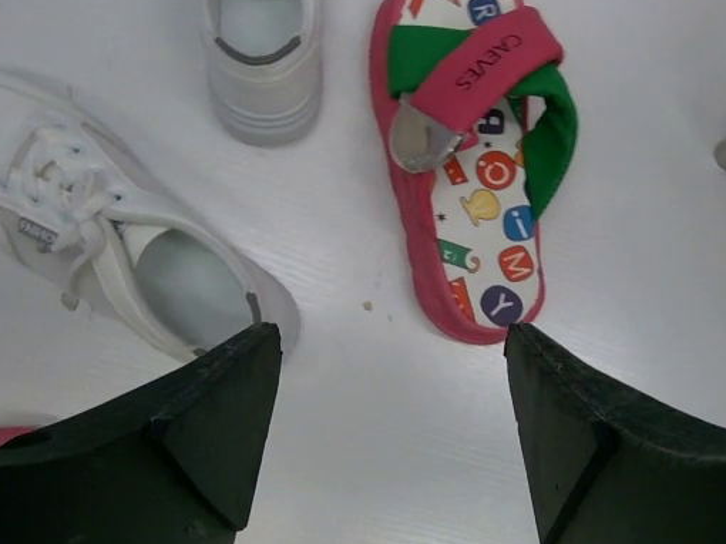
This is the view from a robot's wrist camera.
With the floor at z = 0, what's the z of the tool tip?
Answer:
Approx. 21.7 cm.
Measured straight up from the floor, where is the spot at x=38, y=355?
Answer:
Approx. 0.0 cm.
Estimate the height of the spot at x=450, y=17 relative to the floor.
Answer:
Approx. 3.1 cm.
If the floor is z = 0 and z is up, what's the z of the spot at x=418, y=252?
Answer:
Approx. 2.2 cm.
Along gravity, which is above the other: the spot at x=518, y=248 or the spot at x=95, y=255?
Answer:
The spot at x=95, y=255.
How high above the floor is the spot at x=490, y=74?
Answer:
Approx. 8.0 cm.
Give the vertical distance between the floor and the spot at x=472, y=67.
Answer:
Approx. 7.6 cm.
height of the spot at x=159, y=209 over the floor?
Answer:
Approx. 7.6 cm.
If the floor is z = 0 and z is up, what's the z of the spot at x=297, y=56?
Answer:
Approx. 6.7 cm.
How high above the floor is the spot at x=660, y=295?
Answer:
Approx. 0.0 cm.
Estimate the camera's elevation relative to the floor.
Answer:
Approx. 36.6 cm.
